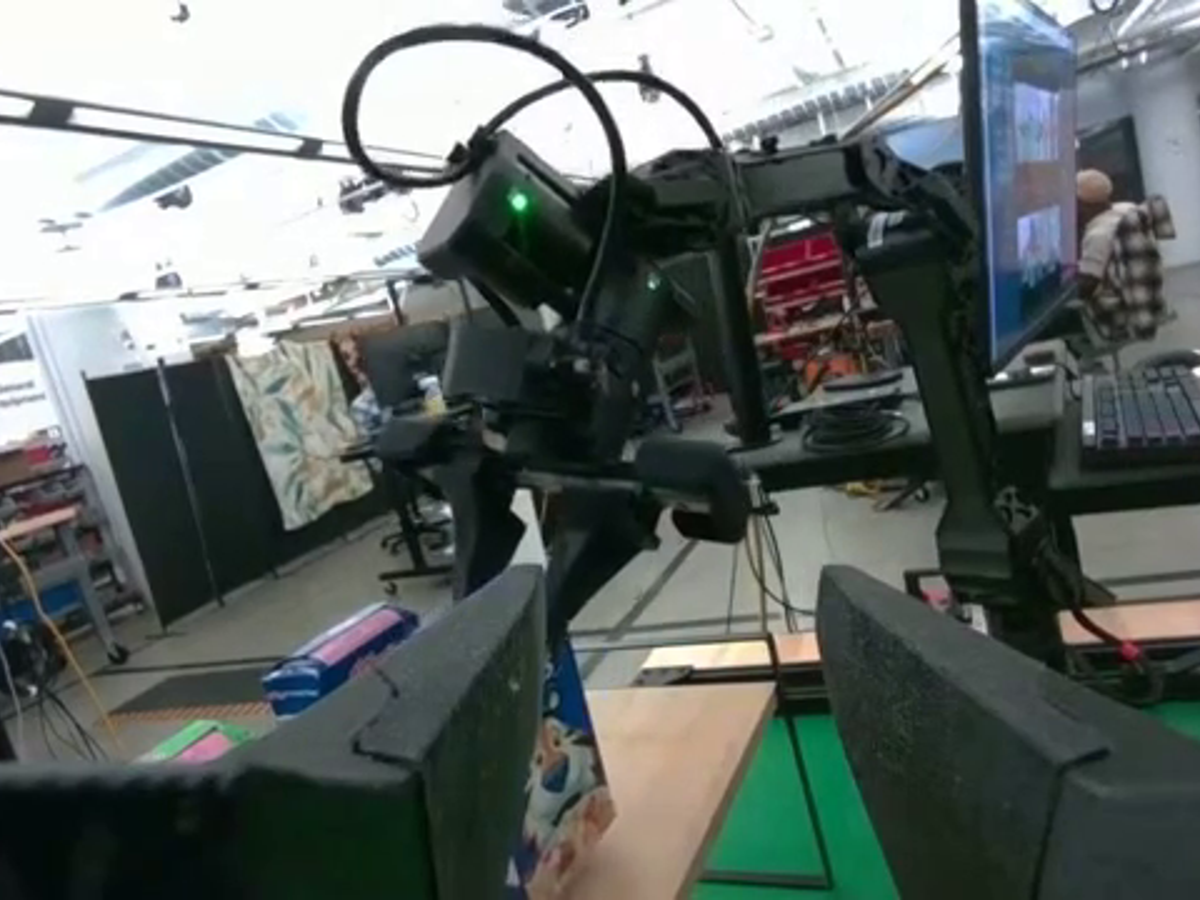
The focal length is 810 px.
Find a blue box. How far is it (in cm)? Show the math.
Location: (343, 651)
Edge pixels: (269, 701), (404, 610)
Size in the image = √((404 − 269)² + (701 − 610)²) = 163 px
True size ≈ 7.7 cm
Distance = focal length × true size / size in the image = 810 × 7.7 / 163 = 38.3 cm
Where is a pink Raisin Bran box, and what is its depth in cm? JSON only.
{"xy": [566, 798], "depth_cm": 37.9}
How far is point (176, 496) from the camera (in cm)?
510.0
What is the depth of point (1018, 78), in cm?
101.3
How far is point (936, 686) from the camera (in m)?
0.075
